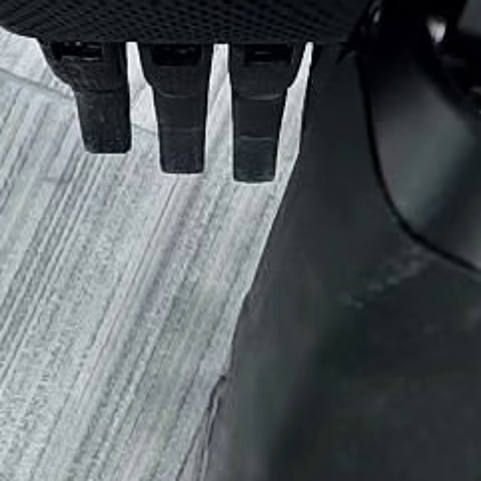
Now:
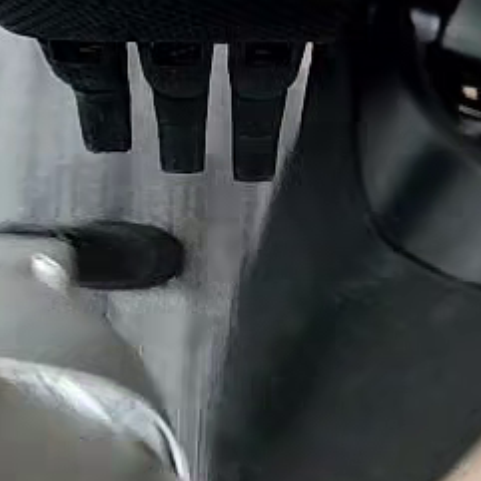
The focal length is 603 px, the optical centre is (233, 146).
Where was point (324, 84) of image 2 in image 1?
on the gripper
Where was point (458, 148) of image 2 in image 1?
on the gripper
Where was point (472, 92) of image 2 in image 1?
on the gripper
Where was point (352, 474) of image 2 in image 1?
on the gripper
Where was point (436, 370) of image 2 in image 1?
on the gripper
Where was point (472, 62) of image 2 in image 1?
on the gripper
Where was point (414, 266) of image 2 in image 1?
on the gripper
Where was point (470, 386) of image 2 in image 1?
on the gripper
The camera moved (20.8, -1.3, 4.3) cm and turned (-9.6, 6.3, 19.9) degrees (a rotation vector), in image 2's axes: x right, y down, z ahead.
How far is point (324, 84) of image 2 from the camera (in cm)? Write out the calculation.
In image 1: it moves with the camera, so can't triangulate
Depth ~ 7.6 cm
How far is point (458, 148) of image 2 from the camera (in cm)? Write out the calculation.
In image 1: it moves with the camera, so can't triangulate
Depth ~ 6.1 cm
